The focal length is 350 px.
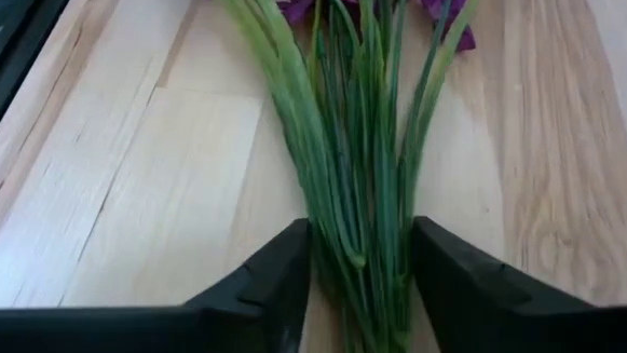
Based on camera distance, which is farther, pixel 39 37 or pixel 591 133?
pixel 39 37

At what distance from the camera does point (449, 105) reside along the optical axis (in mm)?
117

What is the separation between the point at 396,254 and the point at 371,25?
0.08 meters

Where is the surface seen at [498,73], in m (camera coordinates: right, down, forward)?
(0.067, -0.037, 0.123)

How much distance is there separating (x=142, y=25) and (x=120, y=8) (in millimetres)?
16

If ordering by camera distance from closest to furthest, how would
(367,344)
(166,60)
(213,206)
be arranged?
(367,344) → (213,206) → (166,60)

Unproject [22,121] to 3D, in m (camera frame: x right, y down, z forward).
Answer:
(-0.111, -0.021, 0.136)

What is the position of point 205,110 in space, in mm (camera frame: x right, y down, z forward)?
(-38, -23, 125)

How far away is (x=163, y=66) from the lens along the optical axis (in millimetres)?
137

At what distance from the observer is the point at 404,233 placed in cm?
10.2

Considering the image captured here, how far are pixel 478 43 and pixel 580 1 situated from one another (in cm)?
5.1

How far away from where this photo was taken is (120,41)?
0.474 ft

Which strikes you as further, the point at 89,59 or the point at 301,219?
the point at 89,59

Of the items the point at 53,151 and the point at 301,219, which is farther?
the point at 53,151

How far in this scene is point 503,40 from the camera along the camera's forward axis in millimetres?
128

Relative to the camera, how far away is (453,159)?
0.11 meters

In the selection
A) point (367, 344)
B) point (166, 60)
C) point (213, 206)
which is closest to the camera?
point (367, 344)

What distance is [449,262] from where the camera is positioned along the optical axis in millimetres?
75

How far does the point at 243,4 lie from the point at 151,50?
0.04 m

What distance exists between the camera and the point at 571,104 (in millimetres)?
119

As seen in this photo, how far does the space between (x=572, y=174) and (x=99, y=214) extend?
0.522 feet

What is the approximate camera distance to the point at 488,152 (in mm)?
112

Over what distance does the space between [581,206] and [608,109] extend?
0.04m
